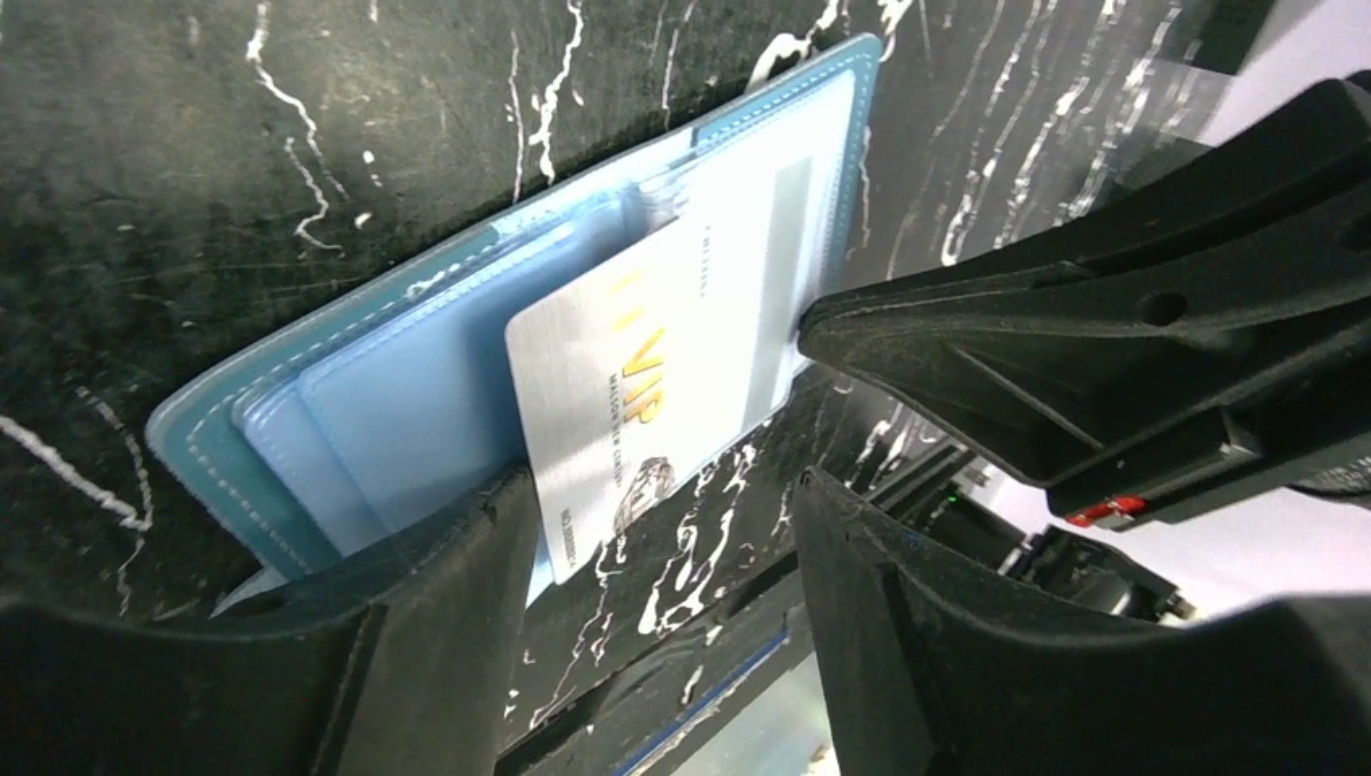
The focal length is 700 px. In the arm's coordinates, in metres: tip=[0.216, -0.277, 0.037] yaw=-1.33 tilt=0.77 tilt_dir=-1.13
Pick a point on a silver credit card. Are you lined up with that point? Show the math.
Silver credit card: at (647, 380)
Where the gripper would land if it went straight down: (619, 443)
Error right in the image ≈ 0.007 m
Error up in the image ≈ 0.014 m
Image right, in the arm's axes = (cos(yaw), sin(yaw)) = (cos(-1.33), sin(-1.33)) = (0.238, -0.971)
Image up, in the arm's axes = (-sin(yaw), cos(yaw)) = (0.971, 0.238)
Move = error right * image right + error up * image up = 0.007 * (0.238, -0.971) + 0.014 * (0.971, 0.238) = (0.015, -0.003) m
Target = tip + move = (0.216, -0.277) + (0.015, -0.003) = (0.231, -0.280) m
Length of the move = sqrt(0.015^2 + (-0.003)^2) = 0.015 m
Lined up (within 0.02 m)? 0.015 < 0.02, so yes
